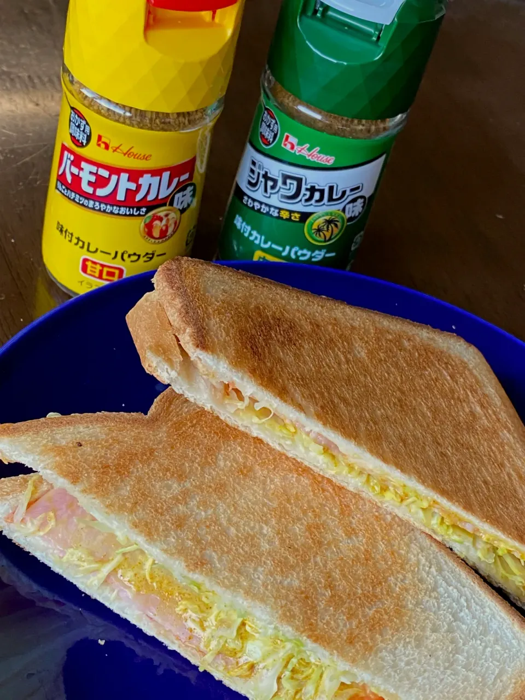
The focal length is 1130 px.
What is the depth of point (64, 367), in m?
0.322
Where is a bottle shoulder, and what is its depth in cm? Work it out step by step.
Location: (136, 114)
Edges: (65, 89), (214, 122)
Apparent span = sqrt((214 - 65)^2 + (122 - 89)^2) = 153 px
Physical span: about 4.0 cm
Depth = focal length * physical span / apparent span = 1130 * 4.0 / 153 = 29.5 cm
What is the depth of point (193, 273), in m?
0.309
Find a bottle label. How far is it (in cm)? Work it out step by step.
Location: (119, 197)
Edges: (63, 285), (162, 132)
Apparent span = sqrt((162 - 63)^2 + (285 - 132)^2) = 182 px
Physical span: about 5.1 cm
Depth = focal length * physical span / apparent span = 1130 * 5.1 / 182 = 31.7 cm
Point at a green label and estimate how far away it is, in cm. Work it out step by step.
Location: (301, 194)
Edges: (219, 251), (395, 135)
Apparent span = sqrt((395 - 219)^2 + (251 - 135)^2) = 211 px
Physical span: about 6.2 cm
Depth = focal length * physical span / apparent span = 1130 * 6.2 / 211 = 33.2 cm
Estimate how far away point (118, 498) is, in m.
0.296
